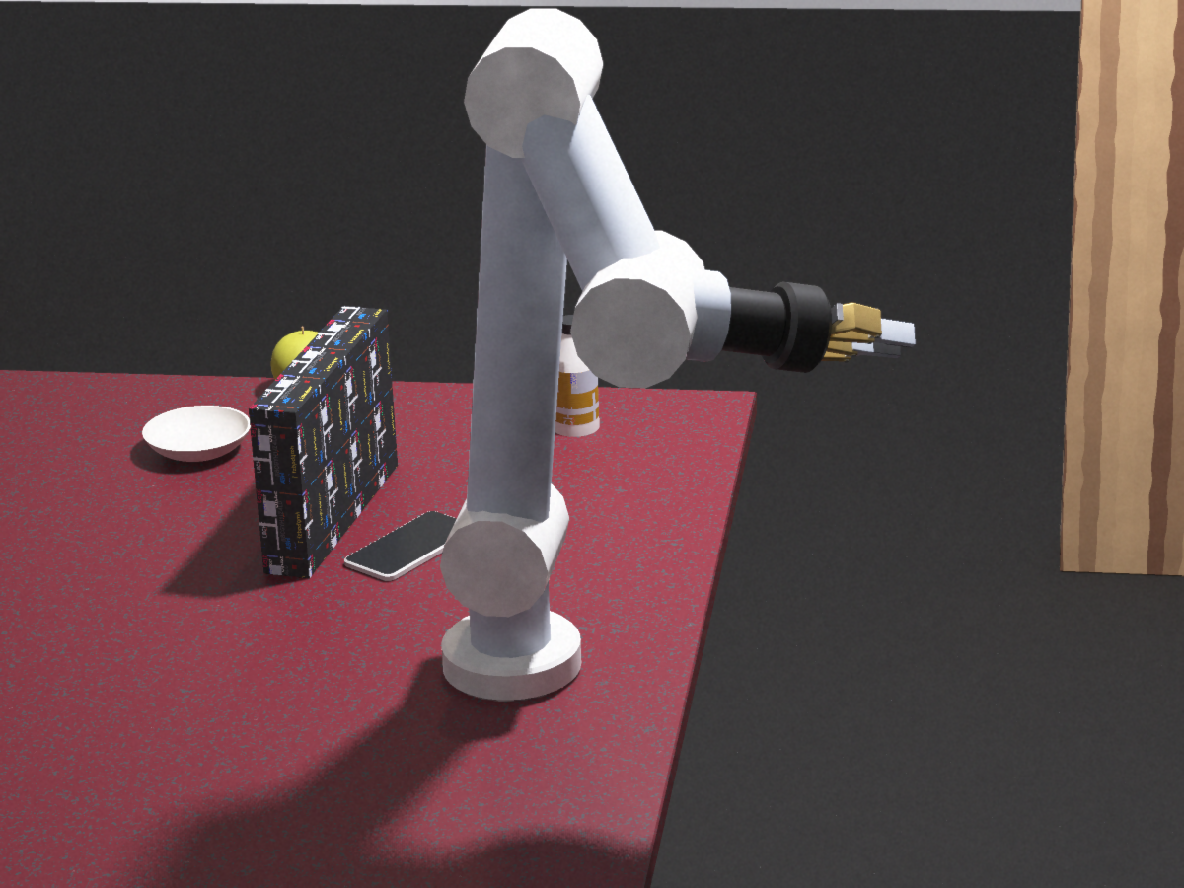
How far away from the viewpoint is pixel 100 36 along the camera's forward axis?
7.71 m

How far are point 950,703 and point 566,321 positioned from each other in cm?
132.3

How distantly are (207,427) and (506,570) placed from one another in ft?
2.48

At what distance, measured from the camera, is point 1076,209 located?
4504 millimetres

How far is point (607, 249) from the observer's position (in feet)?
8.34

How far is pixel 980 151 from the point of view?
6651 mm

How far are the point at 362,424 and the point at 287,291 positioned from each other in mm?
2858

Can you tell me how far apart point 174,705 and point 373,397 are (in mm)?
518

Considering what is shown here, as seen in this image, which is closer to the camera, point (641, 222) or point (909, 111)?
point (641, 222)

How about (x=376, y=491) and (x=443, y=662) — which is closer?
(x=443, y=662)

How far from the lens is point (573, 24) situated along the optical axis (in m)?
2.64

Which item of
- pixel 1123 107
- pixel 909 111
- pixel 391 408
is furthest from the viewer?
pixel 909 111

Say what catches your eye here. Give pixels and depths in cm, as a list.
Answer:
- bottle (575, 391): 336.1 cm
- box (324, 441): 309.0 cm

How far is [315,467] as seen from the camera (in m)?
3.07

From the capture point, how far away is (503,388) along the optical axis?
271.7 centimetres

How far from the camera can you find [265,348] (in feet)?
18.86

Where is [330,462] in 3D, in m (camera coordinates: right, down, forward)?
(-0.283, 0.020, 3.113)

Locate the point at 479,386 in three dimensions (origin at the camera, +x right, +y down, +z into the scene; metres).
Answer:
(-0.107, -0.055, 2.737)
